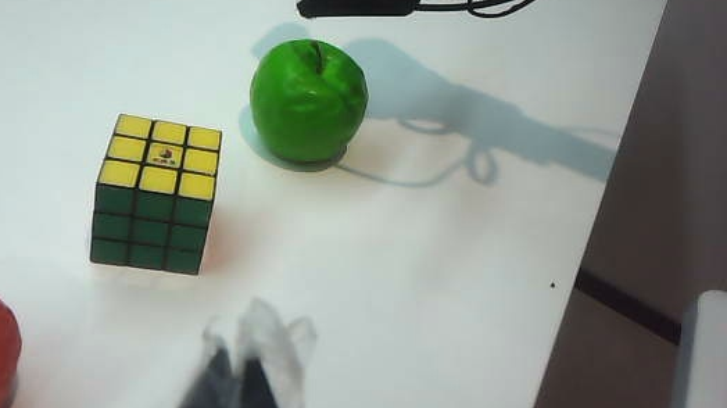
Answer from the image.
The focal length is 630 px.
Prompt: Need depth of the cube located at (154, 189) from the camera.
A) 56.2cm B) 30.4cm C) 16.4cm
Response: B

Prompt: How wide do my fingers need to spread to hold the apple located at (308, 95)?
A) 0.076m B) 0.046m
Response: A

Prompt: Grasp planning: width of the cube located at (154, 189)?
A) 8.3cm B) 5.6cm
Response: B

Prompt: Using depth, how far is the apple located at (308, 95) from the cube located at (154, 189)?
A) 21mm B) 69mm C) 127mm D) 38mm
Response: C

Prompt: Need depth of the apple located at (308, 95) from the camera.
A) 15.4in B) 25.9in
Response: A

